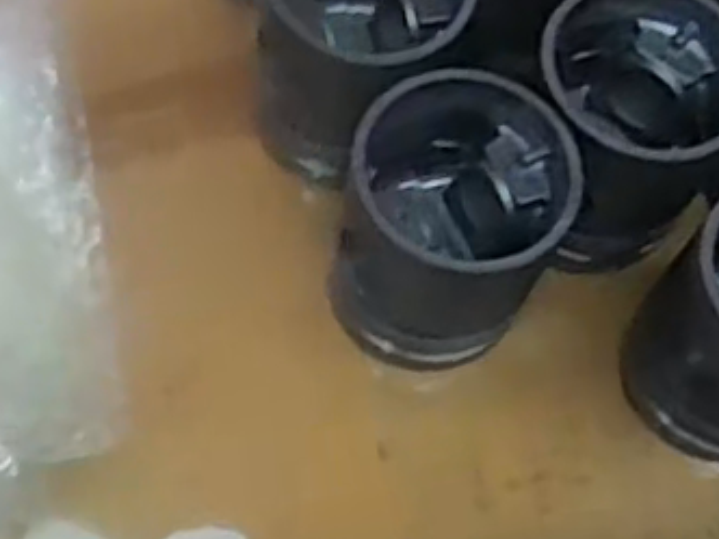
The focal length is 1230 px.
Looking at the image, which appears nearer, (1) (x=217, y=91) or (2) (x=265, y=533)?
(2) (x=265, y=533)

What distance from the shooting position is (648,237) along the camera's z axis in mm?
592

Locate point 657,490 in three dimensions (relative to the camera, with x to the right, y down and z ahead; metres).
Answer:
(0.135, 0.100, 0.561)

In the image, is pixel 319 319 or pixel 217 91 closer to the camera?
pixel 319 319

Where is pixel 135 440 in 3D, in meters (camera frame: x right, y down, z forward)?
(-0.099, 0.076, 0.537)

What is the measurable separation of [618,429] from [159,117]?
27.3 centimetres

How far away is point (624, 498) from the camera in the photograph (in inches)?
21.95

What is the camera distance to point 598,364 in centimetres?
59.0

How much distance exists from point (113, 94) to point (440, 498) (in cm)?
26.6

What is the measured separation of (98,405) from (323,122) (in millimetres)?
180

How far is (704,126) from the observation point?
1.848 feet

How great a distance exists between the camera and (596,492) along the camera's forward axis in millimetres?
558

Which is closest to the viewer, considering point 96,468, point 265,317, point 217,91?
point 96,468

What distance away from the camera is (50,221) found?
1.539 ft

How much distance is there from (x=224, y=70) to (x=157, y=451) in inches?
8.73

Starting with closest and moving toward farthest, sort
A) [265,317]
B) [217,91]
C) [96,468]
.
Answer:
1. [96,468]
2. [265,317]
3. [217,91]

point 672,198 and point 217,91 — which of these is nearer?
point 672,198

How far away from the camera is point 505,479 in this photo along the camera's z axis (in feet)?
1.82

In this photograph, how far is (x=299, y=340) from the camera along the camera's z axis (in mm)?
576

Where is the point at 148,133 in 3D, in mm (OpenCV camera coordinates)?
(-106, -68, 613)

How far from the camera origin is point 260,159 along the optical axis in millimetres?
613

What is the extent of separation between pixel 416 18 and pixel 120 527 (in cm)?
25.9

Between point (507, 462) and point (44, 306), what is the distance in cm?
22.2
